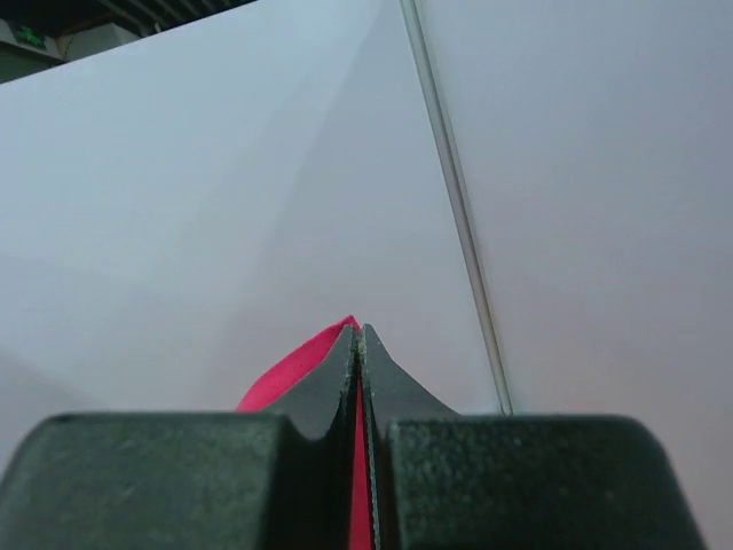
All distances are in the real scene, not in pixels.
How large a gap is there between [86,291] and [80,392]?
0.226 meters

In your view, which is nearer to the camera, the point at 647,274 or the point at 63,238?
the point at 647,274

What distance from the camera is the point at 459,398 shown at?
1.024 metres

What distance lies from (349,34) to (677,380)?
0.842 m

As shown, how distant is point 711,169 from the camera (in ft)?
2.095

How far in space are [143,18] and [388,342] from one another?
3.407 m

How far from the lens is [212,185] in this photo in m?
0.814

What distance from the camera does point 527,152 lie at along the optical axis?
74.4 centimetres

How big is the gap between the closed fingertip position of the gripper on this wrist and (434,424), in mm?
116

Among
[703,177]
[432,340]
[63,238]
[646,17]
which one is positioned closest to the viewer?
[646,17]

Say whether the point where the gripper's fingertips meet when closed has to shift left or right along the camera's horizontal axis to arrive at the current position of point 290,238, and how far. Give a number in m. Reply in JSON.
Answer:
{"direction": "left", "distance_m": 0.137}

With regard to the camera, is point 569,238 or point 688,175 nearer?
point 688,175

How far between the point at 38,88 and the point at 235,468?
3.078 feet

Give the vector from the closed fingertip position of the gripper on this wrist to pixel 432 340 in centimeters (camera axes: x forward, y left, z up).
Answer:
(82.0, -15.5, -12.8)

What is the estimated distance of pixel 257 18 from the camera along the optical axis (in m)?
0.738

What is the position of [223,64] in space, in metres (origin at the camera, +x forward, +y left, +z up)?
(0.754, 0.236, 0.357)

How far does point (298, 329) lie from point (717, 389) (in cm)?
77.1

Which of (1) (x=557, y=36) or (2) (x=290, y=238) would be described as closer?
(1) (x=557, y=36)

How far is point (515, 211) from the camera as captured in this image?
79.1cm

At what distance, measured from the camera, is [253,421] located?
0.035m

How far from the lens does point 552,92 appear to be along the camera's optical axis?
2.264 ft

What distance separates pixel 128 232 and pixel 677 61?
3.029 ft

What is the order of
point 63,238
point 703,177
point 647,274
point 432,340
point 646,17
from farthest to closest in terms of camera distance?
point 432,340, point 63,238, point 647,274, point 703,177, point 646,17

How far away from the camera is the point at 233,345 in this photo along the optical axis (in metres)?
0.916

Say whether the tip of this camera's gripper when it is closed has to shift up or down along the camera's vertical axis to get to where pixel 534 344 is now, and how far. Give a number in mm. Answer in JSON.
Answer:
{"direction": "down", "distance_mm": 122}

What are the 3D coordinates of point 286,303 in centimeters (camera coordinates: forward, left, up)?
(90.2, 15.1, -6.1)

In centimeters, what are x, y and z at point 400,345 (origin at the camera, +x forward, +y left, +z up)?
(96.2, -8.4, -15.7)
